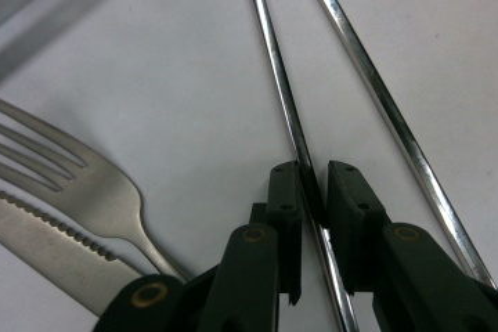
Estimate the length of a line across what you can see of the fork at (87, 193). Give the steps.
Real size ≈ 2.3 cm
Opposite edges: (73, 218), (108, 160)
Size in the image = sqrt((108 - 73)^2 + (218 - 160)^2) = 68 px
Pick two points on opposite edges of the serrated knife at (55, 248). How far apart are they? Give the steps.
Real size ≈ 1.9 cm
Opposite edges: (39, 272), (70, 228)
Size in the image = sqrt((70 - 39)^2 + (272 - 228)^2) = 54 px
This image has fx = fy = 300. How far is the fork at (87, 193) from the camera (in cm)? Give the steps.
Depth = focal length * real size / size in the image = 300 * 2.3 / 68 = 10.1 cm
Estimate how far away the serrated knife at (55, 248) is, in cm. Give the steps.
Depth = focal length * real size / size in the image = 300 * 1.9 / 54 = 10.6 cm
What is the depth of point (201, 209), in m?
0.107
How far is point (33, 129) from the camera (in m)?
0.099
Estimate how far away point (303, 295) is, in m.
0.114
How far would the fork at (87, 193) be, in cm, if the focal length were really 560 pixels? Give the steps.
Depth = focal length * real size / size in the image = 560 * 2.3 / 68 = 18.9 cm
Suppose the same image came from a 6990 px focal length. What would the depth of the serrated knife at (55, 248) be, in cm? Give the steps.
Depth = focal length * real size / size in the image = 6990 * 1.9 / 54 = 245.9 cm
